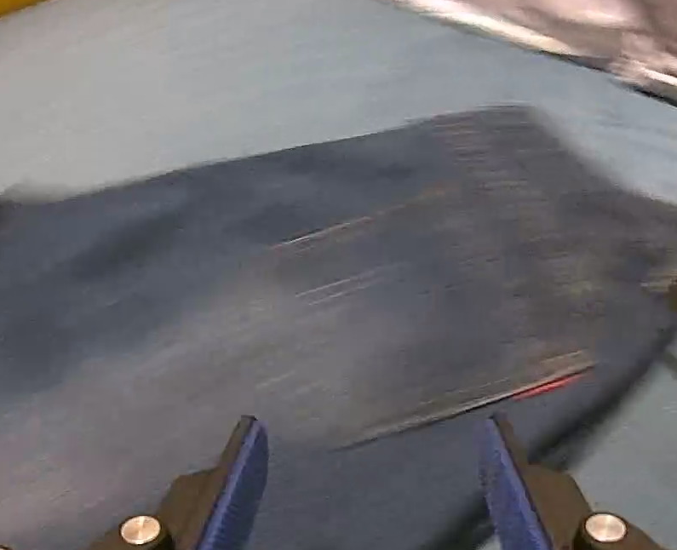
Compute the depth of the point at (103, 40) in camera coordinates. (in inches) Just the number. 27.1
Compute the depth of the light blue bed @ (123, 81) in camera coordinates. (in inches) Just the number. 20.4
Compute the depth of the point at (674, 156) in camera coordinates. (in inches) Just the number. 14.9
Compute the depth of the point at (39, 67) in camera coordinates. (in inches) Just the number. 24.5
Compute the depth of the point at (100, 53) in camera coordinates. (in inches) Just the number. 24.8
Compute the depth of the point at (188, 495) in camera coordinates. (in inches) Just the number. 3.4
